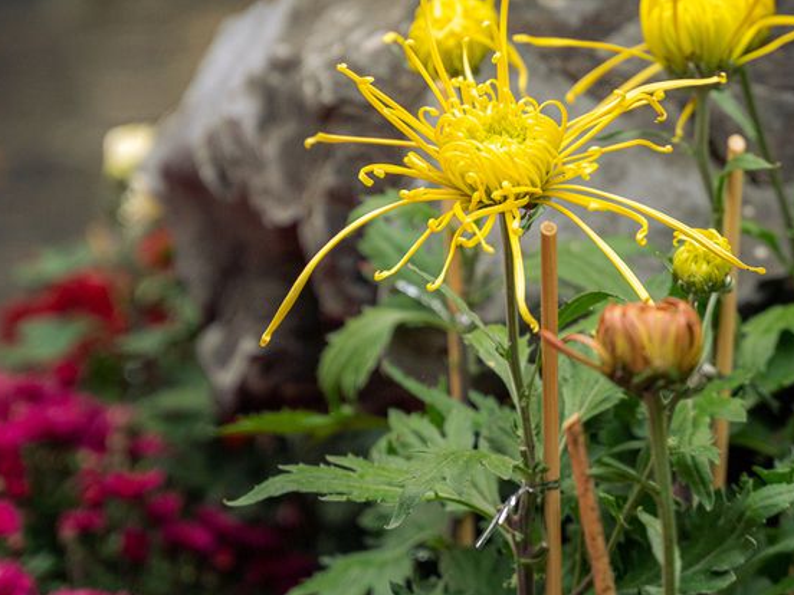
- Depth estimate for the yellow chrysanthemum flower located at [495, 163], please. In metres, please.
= 0.932
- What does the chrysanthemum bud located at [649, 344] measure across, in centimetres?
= 3.9
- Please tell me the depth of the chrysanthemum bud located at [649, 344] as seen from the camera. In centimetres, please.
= 85.5
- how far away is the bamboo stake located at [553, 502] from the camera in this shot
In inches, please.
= 39.8
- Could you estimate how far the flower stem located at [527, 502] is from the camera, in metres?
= 1.008
